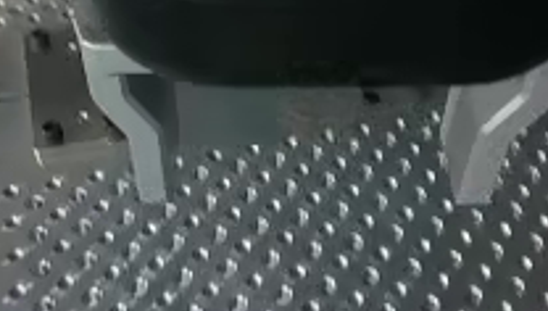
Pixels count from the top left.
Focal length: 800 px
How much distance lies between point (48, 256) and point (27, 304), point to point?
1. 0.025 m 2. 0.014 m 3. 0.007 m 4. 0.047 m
1
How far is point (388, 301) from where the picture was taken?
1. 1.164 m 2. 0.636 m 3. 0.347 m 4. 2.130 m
3
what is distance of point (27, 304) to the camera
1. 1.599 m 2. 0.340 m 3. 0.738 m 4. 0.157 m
2
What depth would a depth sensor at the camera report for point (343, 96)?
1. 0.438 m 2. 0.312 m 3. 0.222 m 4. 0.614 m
1
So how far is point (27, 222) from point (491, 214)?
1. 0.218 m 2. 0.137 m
1
